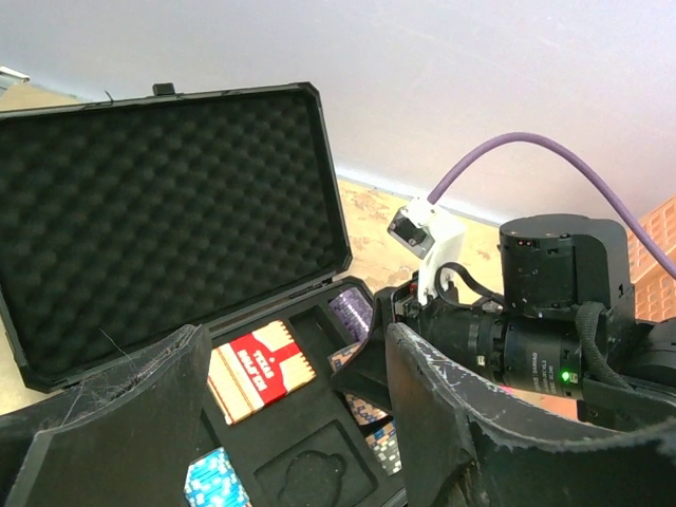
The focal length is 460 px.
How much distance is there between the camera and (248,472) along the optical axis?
0.358 meters

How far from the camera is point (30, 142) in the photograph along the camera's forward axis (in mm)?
336

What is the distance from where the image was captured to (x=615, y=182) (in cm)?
73.6

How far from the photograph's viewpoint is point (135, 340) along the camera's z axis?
0.390m

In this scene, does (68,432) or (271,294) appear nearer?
(68,432)

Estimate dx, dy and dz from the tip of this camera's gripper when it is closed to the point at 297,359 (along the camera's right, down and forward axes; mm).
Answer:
(-25, 73, 275)

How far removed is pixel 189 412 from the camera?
121mm

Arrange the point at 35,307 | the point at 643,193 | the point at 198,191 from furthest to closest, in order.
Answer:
1. the point at 643,193
2. the point at 198,191
3. the point at 35,307

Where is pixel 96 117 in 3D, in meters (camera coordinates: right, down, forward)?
(-0.198, -0.111, 0.363)

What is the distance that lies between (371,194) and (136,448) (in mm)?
639

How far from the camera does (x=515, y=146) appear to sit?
0.683 metres

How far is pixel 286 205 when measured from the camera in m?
0.492

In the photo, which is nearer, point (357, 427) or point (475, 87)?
point (357, 427)

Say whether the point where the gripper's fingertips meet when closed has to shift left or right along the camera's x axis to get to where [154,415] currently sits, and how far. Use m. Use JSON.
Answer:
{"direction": "left", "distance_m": 0.026}

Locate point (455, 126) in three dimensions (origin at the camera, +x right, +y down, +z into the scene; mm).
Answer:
(168, -182, 659)

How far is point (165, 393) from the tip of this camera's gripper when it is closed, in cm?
5.3

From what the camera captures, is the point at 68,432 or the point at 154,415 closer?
the point at 68,432

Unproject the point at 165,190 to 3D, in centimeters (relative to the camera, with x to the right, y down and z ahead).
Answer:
(-15.8, -5.7, 40.9)

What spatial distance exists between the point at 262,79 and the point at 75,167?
31.6 cm

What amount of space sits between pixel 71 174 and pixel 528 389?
1.247 feet

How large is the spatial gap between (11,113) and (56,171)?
50mm

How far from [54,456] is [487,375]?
11.82 inches

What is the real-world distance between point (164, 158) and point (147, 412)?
0.356m

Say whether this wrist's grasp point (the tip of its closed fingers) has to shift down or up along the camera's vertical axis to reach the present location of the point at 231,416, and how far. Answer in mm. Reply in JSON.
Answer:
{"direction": "down", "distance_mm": 108}

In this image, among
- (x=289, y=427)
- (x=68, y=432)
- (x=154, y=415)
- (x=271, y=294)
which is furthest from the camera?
(x=271, y=294)

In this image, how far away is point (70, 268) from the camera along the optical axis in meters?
0.361

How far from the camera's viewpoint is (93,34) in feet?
1.827
